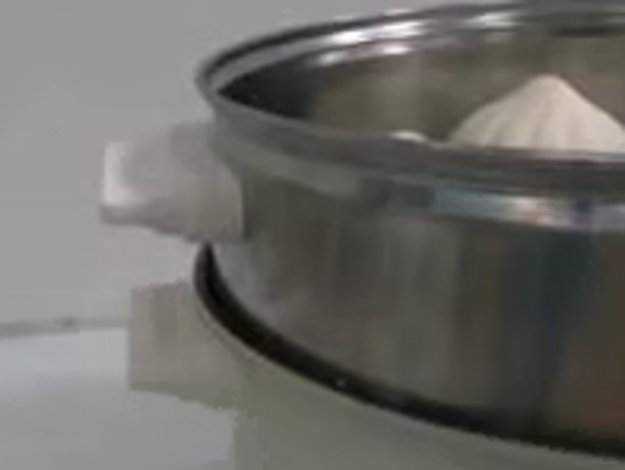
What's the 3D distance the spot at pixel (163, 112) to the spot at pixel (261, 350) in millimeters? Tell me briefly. Estimated: 396 mm.
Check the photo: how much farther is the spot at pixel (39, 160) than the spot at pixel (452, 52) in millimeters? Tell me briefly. About 194 mm further away.
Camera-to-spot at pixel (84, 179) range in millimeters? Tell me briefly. Around 694 mm.
